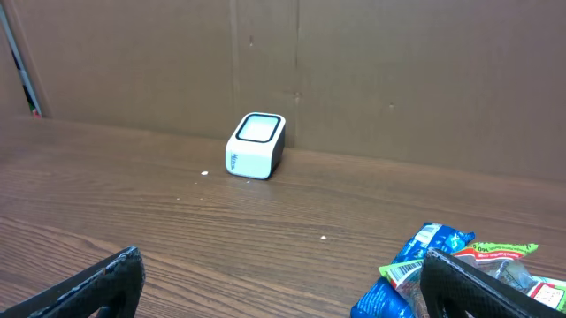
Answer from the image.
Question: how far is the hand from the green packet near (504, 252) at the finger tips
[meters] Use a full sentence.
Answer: The distance separating the green packet near (504, 252) from the fingertips is 0.272 m.

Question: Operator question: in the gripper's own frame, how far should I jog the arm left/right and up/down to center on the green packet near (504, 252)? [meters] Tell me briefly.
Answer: Go 0.206 m to the right and 0.118 m down.

